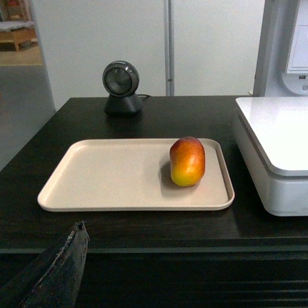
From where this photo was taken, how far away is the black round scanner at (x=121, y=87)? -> 74.0 centimetres
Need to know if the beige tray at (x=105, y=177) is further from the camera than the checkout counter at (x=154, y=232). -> Yes
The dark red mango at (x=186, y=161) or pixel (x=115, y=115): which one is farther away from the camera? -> Pixel (x=115, y=115)
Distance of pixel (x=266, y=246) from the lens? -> 36.7 centimetres
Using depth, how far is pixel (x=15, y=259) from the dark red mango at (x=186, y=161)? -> 28.1 centimetres
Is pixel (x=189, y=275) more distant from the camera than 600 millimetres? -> No
